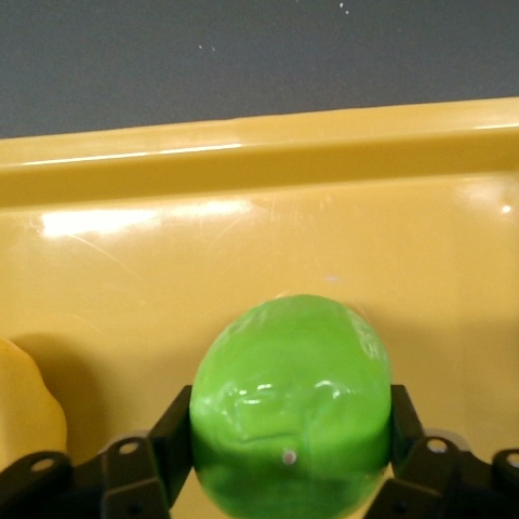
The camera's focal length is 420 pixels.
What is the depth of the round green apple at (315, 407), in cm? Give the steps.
Real size: about 6.2 cm
Edges: (190, 407), (390, 407)
Size in the image = 390 - 190 = 200 px
Depth = focal length * real size / size in the image = 420 * 6.2 / 200 = 13.0 cm
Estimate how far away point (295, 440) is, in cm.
11.7
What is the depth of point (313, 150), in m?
0.175
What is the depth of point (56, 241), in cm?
19.5
